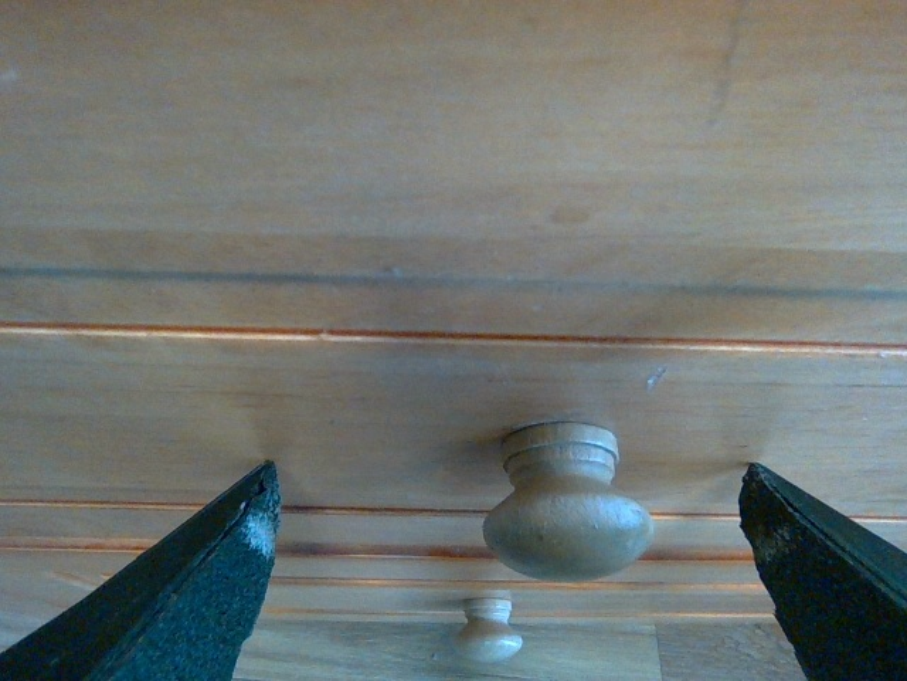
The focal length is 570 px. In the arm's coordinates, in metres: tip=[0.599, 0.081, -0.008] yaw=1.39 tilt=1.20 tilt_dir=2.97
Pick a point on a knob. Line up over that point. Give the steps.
Knob: pixel (567, 500)
Spot straight below the gripper: (498, 474)
Offset right in the picture ≈ 0.008 m
Offset up in the picture ≈ -0.014 m
Picture right, in the arm's axes = (cos(yaw), sin(yaw)) = (cos(1.39), sin(1.39)) = (0.180, 0.984)
Picture up, in the arm's axes = (-sin(yaw), cos(yaw)) = (-0.984, 0.180)
Move = offset right × picture right + offset up × picture up = 0.008 × (0.180, 0.984) + (-0.014) × (-0.984, 0.180) = (0.015, 0.005) m
Goal = tip + move = (0.599, 0.081) + (0.015, 0.005) = (0.614, 0.086) m
Length of the move = √(0.015² + 0.005²) = 0.016 m
Lined up to begin with (within 0.02 m)? 0.016 < 0.02, so yes
